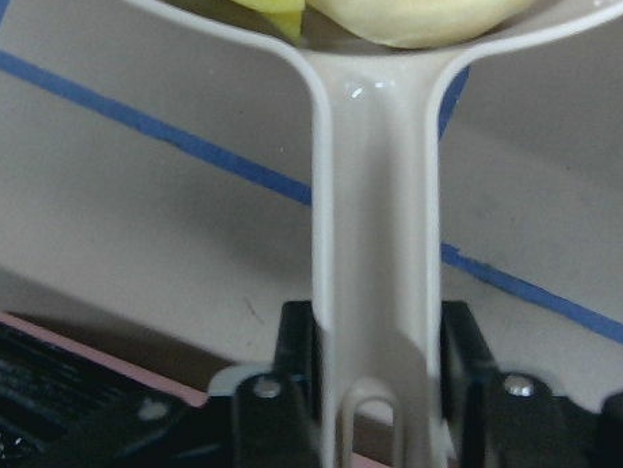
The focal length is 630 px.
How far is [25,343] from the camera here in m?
0.316

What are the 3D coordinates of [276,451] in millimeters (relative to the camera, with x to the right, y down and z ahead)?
(-5, 31, 92)

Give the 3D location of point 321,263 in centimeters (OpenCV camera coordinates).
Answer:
(0.2, 0.7, 14.5)

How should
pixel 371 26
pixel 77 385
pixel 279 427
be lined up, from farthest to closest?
1. pixel 77 385
2. pixel 371 26
3. pixel 279 427

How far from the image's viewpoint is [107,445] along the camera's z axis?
0.095 metres

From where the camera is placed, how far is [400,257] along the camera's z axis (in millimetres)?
147

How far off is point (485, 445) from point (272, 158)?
256mm

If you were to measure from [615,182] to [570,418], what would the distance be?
0.272 m

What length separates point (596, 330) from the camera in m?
0.338

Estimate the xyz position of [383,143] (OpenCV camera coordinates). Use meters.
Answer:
(0.017, -0.022, 0.150)

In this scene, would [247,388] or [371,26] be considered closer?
[247,388]

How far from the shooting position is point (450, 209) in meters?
0.342

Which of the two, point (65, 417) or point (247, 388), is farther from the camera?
point (65, 417)

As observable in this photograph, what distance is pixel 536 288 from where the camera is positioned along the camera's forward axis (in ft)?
1.114

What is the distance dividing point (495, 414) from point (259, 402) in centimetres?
3.8

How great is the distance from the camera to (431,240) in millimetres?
144

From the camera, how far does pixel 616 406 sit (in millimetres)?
103

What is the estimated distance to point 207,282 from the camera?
34.2 cm

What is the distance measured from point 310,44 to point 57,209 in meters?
0.216

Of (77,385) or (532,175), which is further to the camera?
(532,175)

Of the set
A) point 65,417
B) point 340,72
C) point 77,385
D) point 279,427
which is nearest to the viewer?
point 279,427

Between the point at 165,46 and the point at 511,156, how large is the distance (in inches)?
7.92

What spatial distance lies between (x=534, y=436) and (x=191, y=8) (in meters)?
0.141
